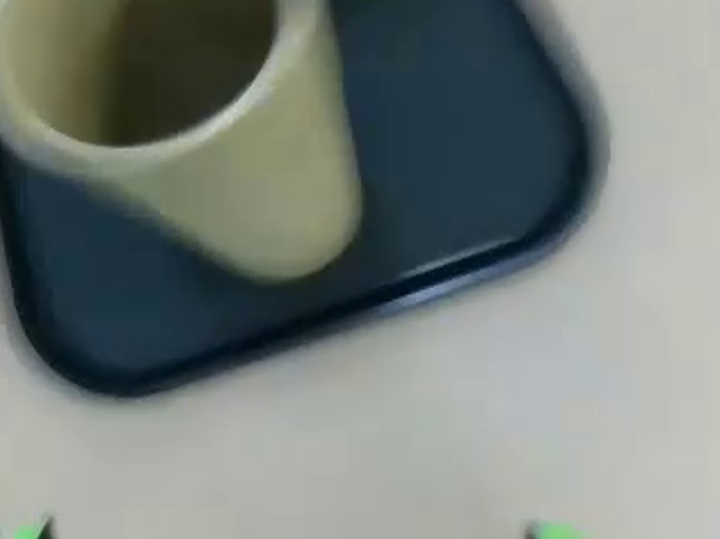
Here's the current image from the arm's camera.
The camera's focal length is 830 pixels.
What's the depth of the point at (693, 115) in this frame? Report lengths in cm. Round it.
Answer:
I'd estimate 34 cm.
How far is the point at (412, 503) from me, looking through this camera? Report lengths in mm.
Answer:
310 mm or so.
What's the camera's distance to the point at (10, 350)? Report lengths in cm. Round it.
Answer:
About 34 cm.
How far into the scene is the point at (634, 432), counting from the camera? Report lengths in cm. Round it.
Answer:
The depth is 31 cm.
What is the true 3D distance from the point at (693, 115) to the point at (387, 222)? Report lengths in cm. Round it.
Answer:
~14 cm
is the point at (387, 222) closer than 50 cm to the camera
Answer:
yes
